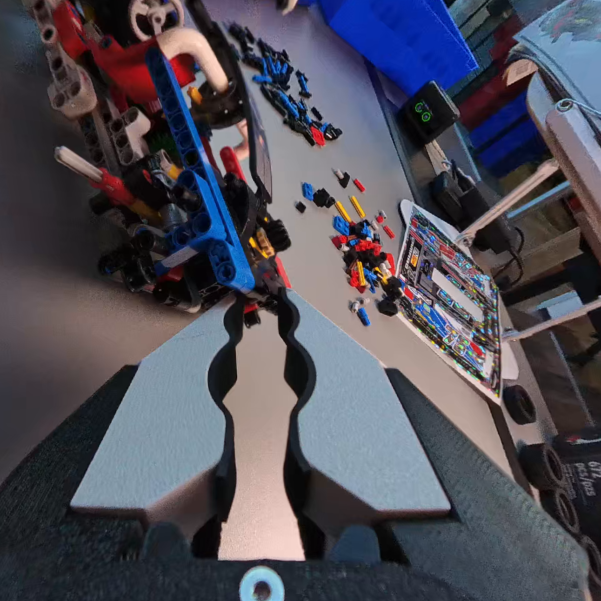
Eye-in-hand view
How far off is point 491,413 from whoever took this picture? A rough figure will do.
40 cm or so.

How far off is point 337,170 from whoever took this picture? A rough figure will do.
40 cm or so.

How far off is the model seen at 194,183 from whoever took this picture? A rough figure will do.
13 cm or so.

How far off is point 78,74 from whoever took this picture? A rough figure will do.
15 cm or so.

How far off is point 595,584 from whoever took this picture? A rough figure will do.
34 cm or so.

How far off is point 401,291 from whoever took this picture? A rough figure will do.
38 cm or so.

